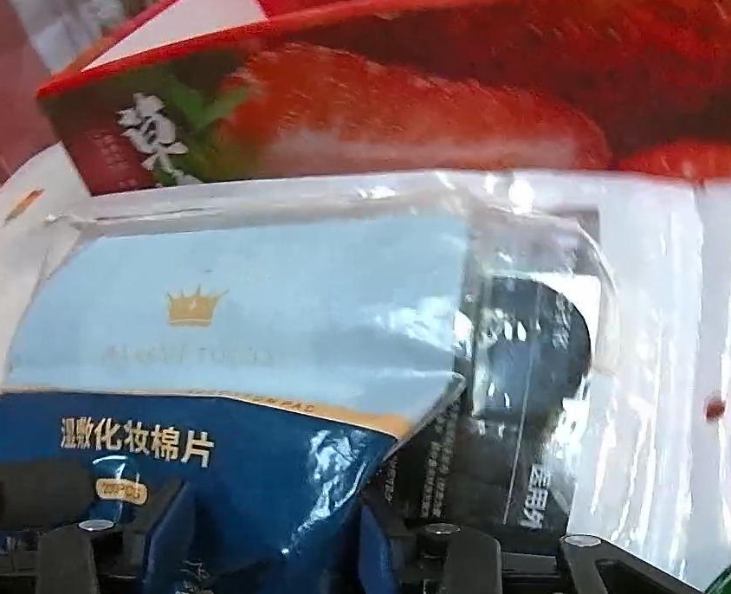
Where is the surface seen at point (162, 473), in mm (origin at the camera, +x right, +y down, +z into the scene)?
(-51, 44, 154)

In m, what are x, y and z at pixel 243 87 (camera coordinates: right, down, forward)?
(-0.045, -0.081, 0.237)

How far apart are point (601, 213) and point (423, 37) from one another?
0.269 feet

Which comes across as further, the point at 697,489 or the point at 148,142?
the point at 148,142

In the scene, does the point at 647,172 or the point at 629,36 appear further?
the point at 647,172

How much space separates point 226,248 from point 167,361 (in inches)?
1.82

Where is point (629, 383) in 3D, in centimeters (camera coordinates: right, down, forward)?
(7.8, 2.4, 17.9)

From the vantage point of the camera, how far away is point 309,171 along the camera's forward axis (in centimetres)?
25.5

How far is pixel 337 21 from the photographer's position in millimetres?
208

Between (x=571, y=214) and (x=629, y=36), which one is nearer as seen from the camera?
(x=629, y=36)

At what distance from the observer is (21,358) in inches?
7.83

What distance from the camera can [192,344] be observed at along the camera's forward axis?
0.595 ft

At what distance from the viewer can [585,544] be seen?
95mm

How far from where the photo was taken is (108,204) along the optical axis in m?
0.29

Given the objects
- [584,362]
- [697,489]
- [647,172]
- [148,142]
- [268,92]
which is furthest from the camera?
[148,142]

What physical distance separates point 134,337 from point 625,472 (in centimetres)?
15.1

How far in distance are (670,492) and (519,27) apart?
14.5 cm

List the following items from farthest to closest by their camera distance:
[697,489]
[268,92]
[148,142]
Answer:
[148,142], [268,92], [697,489]

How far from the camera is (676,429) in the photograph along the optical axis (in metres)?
0.17

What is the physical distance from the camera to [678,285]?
7.44 inches

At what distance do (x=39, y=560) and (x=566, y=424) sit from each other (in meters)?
0.14

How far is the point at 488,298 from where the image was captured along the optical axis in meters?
0.19

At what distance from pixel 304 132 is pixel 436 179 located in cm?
5.6
